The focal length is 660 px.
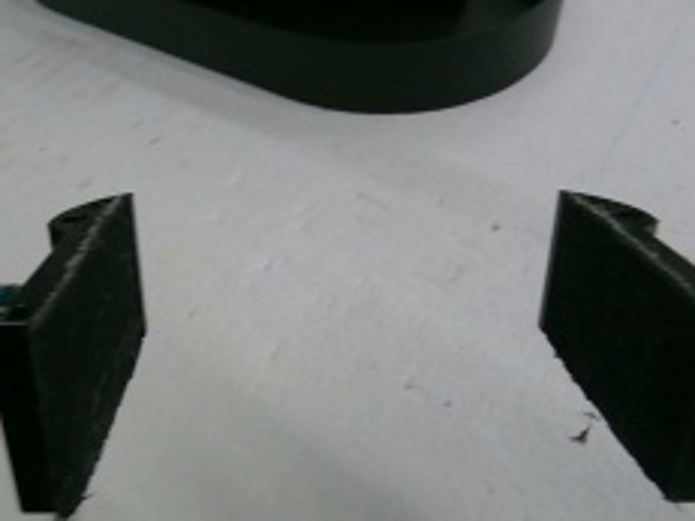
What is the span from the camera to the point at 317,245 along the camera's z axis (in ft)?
0.684

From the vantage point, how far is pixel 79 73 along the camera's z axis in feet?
0.918

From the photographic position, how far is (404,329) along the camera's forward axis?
0.610 feet

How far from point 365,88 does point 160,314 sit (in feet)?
0.382

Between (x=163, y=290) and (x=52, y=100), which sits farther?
(x=52, y=100)

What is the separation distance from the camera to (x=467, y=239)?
0.688 feet

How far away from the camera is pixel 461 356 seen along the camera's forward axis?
180 mm

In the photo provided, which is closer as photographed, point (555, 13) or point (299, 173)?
point (299, 173)

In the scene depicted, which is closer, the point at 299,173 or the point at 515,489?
the point at 515,489

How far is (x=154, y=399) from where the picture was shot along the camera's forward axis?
0.170m

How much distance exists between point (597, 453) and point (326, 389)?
67mm

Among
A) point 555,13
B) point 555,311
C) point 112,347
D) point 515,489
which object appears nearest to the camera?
point 112,347

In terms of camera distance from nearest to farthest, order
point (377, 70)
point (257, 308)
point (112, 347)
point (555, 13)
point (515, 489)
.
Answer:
point (112, 347)
point (515, 489)
point (257, 308)
point (377, 70)
point (555, 13)

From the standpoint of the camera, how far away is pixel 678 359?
8.2 centimetres

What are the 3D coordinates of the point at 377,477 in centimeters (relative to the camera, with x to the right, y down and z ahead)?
(0.7, 5.2, 15.6)

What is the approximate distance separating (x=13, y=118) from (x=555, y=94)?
21.7 centimetres

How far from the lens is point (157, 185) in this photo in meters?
0.228

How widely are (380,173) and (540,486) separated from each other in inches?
4.64

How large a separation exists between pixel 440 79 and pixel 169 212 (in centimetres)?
11.0

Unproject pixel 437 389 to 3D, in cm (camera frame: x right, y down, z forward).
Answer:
(2.3, 3.4, 17.2)

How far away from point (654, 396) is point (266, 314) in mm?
120

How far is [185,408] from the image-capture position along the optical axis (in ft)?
0.551

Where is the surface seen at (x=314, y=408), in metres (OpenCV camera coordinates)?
(-0.009, 0.038, 0.169)
